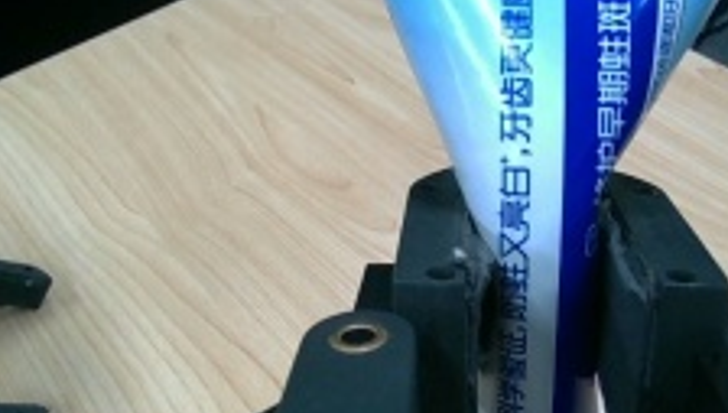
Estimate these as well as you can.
> Which is further off, the surface at [313, 37] or the surface at [697, 291]?
The surface at [313, 37]
> Tell me by how much the surface at [8, 79] is farther from the camera than the surface at [401, 4]. Measure in millimetres.
About 412 millimetres
> Tell me the distance from the camera to the surface at [632, 330]. Measure in millimetres.
About 76 millimetres
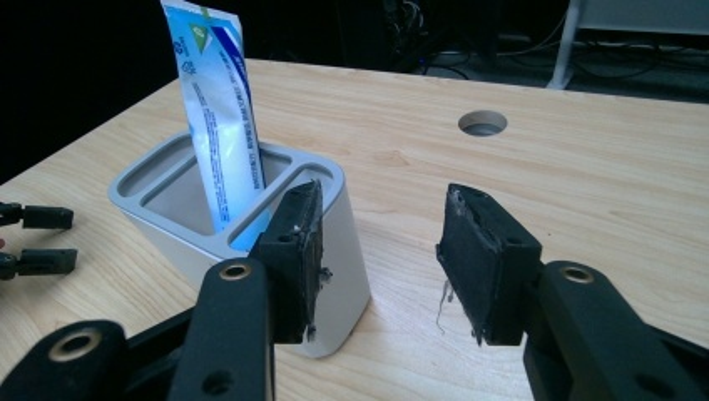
> Which is further off, the surface at [246, 137] or the surface at [300, 52]?
The surface at [300, 52]
> Tell me by how much the surface at [624, 57] is farther from the camera than the surface at [591, 333]. Measure in millimetres.
About 1563 millimetres
> Tell me the distance from the camera to the surface at [335, 366]. Measure in millimetres.
About 234 millimetres
